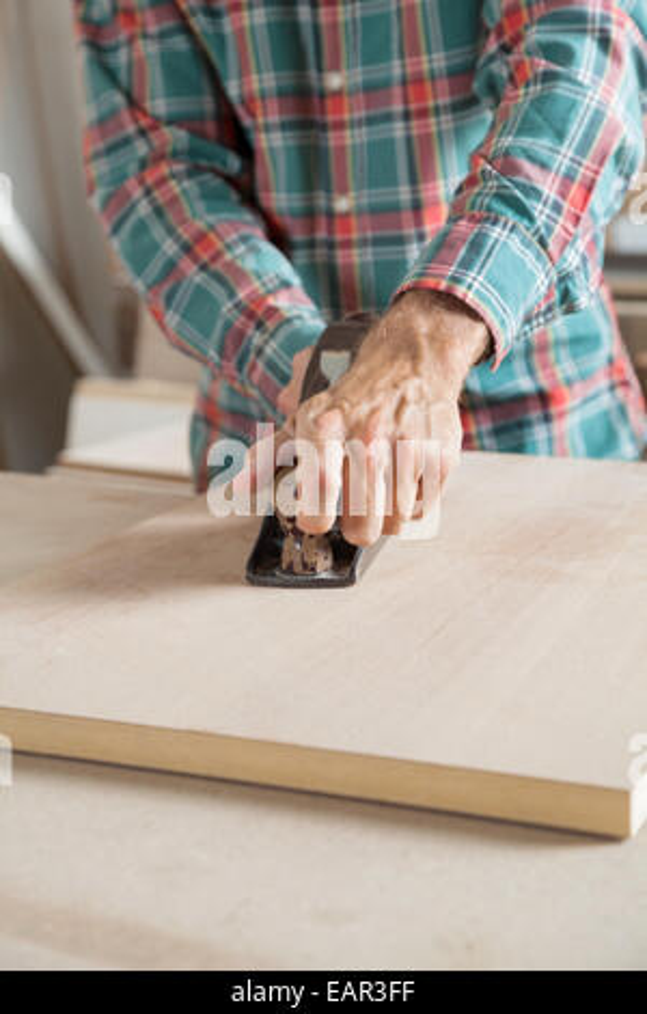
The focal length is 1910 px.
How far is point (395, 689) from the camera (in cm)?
102.2
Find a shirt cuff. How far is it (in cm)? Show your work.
Location: (488, 275)
Edge pixels: (430, 242), (548, 311)
Size in the image = sqrt((548 - 430)^2 + (311 - 242)^2) = 137 px
Real size: about 8.9 cm
Depth = focal length * real size / size in the image = 1910 * 8.9 / 137 = 124.1 cm
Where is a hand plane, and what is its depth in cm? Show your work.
Location: (279, 527)
Edge pixels: (298, 587), (343, 318)
Size in the image = sqrt((343 - 298)^2 + (587 - 318)^2) = 273 px
Real size: about 17.0 cm
Depth = focal length * real size / size in the image = 1910 * 17.0 / 273 = 118.9 cm
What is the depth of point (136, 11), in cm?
155.5
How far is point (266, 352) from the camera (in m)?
1.437
